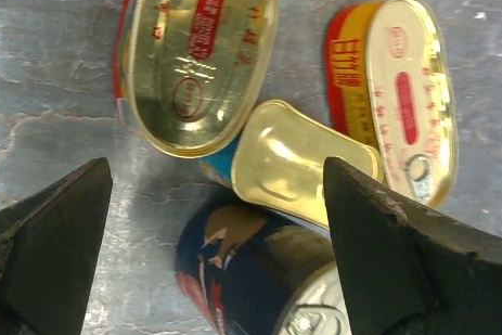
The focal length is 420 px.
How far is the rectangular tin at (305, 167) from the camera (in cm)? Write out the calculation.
Actual size ≈ 5.2 cm
Endpoints: (282, 211), (327, 127)
Size in the image = √((327 − 282)² + (211 − 127)²) = 95 px
Distance from the camera = focal length × actual size / size in the image = 420 × 5.2 / 95 = 23.0 cm
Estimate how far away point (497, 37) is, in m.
0.378
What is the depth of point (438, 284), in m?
0.071
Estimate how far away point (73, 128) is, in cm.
22.2
